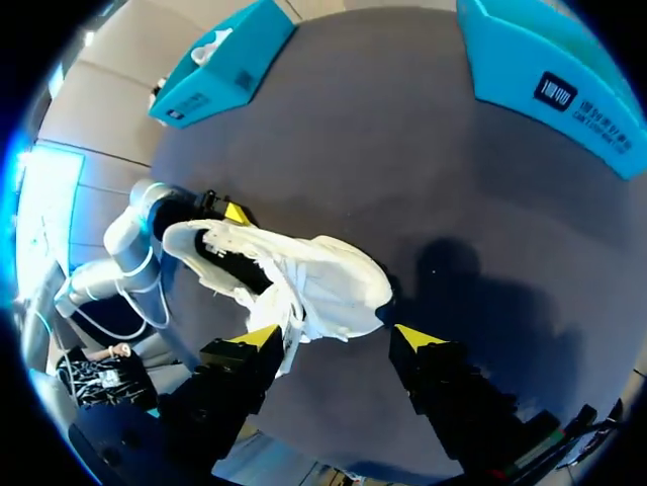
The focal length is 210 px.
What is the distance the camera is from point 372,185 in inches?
9.52

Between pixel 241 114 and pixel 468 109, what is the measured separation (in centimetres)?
40.8

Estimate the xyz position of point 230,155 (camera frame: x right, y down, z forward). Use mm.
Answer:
(-202, -176, 337)

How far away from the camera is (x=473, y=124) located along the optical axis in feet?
0.640

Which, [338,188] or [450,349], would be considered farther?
[338,188]

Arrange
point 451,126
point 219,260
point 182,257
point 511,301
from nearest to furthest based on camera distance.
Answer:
point 511,301, point 451,126, point 182,257, point 219,260

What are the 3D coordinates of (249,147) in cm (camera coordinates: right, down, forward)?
(-15.6, -17.8, 32.0)

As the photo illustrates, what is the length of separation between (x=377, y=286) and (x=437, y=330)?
0.098 meters

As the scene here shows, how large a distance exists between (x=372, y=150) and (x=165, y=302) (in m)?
0.593

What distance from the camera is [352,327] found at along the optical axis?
181 mm

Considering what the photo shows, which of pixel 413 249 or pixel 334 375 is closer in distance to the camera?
pixel 413 249

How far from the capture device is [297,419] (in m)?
0.265

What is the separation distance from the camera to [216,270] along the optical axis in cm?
25.8

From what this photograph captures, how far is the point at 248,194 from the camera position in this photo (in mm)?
312

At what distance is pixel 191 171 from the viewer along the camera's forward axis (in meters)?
0.392

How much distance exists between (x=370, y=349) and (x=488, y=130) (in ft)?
1.034

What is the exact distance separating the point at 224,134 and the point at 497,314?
21.68 inches

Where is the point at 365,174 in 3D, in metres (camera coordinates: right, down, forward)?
(0.033, -0.090, 0.245)

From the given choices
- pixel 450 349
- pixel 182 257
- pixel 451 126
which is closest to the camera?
pixel 450 349

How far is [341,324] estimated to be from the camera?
17.8 cm

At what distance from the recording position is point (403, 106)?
0.228 meters

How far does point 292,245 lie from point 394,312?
13.4 cm
